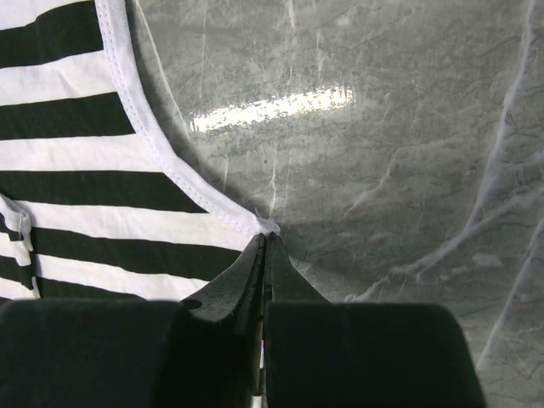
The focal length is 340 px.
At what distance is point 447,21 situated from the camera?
0.10m

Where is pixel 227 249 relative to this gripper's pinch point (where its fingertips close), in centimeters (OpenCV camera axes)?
(-2.0, 0.4, 1.3)

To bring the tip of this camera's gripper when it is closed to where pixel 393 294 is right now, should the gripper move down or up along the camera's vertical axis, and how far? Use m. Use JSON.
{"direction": "down", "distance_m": 0.020}

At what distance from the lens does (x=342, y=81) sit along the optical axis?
0.12 meters

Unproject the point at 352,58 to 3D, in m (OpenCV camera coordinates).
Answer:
(0.026, -0.051, 0.119)

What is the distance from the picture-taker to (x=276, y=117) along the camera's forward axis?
0.14 meters

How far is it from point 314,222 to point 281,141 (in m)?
0.04

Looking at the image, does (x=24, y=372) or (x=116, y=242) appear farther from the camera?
(x=116, y=242)

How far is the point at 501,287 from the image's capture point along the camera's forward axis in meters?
0.12

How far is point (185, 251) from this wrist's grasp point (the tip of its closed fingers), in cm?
4.9

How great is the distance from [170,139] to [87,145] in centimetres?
5.4

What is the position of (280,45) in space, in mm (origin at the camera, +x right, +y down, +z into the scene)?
(1, -60, 127)

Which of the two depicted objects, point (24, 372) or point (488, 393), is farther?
point (488, 393)

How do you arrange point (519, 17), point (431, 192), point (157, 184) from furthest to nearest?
point (157, 184)
point (431, 192)
point (519, 17)

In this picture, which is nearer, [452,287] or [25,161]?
[452,287]

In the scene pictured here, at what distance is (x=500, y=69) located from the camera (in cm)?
10.4

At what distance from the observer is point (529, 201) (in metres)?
0.11

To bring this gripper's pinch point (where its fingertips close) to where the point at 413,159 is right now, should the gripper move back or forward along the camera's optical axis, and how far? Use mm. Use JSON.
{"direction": "back", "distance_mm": 28}

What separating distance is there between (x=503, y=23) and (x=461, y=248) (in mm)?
75

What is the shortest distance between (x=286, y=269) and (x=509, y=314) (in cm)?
9.0

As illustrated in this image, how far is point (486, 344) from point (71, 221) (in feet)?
0.73

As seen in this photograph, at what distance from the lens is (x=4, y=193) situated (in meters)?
0.22

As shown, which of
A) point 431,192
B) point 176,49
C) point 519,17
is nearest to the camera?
point 519,17

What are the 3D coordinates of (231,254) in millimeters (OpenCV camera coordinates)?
(-23, 25, 162)

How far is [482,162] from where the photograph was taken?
113 millimetres

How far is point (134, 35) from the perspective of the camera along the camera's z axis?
0.488 feet

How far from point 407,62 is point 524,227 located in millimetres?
69
